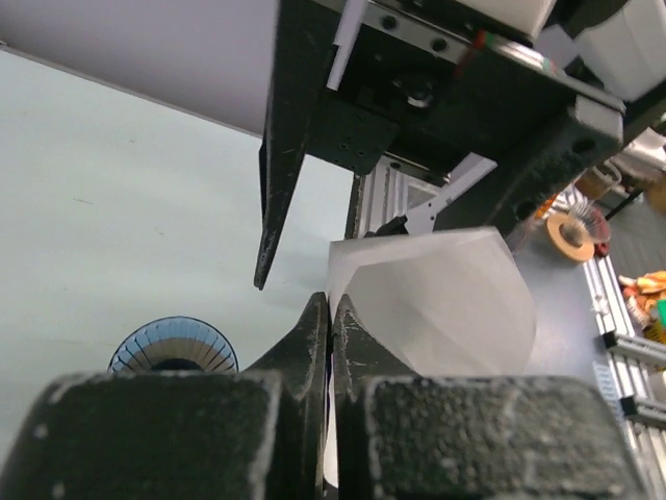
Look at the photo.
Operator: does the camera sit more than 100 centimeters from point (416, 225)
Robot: no
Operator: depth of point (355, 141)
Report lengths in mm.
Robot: Roughly 204 millimeters.
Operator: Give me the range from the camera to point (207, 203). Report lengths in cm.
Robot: Point (207, 203) sits about 64.3 centimeters away.
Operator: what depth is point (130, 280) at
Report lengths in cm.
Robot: Looks like 53.9 centimeters.
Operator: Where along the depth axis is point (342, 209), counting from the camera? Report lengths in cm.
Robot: I'd say 73.1 centimeters.
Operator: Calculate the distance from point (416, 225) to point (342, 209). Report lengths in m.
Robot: 0.236 meters or so.
